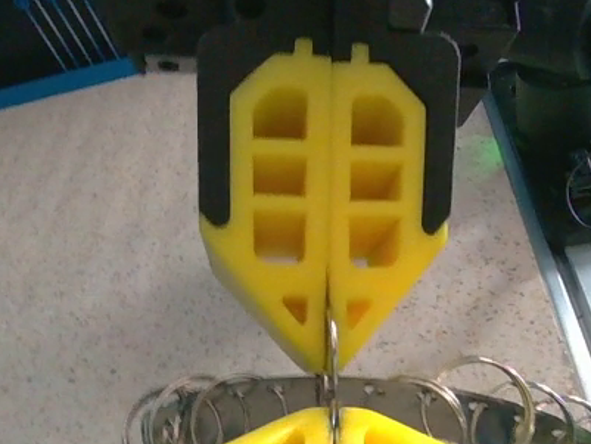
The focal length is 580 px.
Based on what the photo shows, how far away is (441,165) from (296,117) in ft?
0.10

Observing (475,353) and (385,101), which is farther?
(475,353)

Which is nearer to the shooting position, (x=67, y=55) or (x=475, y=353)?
(x=475, y=353)

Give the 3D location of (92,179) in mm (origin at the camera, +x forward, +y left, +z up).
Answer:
(560, 194, 41)

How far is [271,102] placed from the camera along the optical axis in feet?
0.37

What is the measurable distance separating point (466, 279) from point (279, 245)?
0.27 m

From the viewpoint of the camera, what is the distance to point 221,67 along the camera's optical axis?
0.11 metres

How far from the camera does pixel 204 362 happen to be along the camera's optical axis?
379 mm

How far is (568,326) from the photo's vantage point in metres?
0.32

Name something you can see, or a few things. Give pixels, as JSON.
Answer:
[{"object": "keyring", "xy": [447, 396]}]

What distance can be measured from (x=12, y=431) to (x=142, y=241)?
16.6 centimetres

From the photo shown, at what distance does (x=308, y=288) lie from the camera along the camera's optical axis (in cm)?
11.2

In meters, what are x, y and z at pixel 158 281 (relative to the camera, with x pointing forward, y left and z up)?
(0.442, 0.104, -0.045)

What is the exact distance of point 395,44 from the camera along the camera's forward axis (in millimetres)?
112

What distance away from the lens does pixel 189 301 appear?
1.374 ft

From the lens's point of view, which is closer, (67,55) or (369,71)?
(369,71)

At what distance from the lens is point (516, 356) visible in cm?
31.8

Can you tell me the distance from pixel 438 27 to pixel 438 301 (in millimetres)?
244
